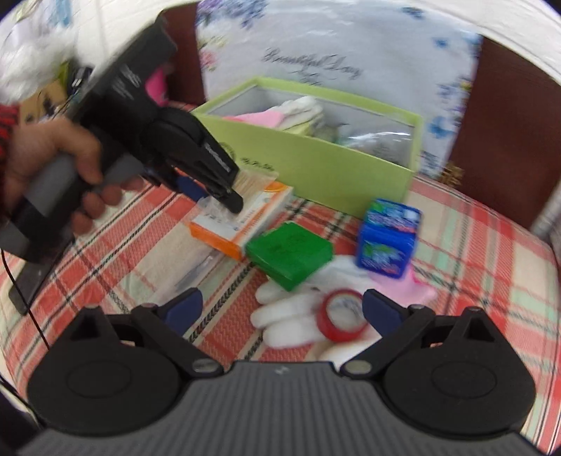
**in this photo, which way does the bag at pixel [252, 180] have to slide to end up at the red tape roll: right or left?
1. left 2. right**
2

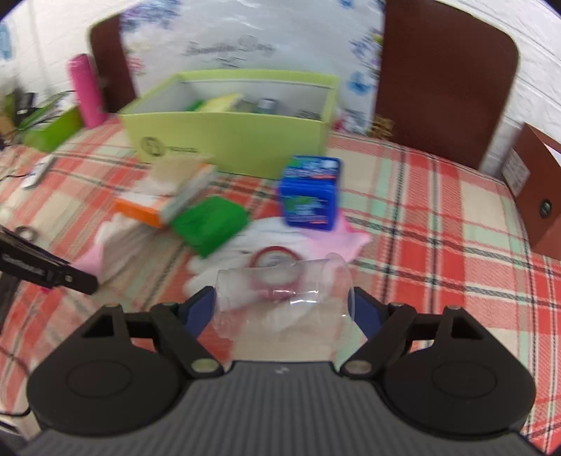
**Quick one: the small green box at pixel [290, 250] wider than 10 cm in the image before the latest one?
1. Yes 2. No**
2

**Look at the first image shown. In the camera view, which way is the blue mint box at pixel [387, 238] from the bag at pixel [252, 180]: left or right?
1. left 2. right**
2

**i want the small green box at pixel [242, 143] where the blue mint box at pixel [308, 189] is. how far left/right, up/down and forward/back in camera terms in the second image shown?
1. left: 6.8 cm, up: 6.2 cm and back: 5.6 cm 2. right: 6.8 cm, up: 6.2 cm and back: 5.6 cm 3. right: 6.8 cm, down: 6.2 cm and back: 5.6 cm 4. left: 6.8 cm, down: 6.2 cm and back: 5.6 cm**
3

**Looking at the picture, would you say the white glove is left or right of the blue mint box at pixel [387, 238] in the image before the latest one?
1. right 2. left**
2

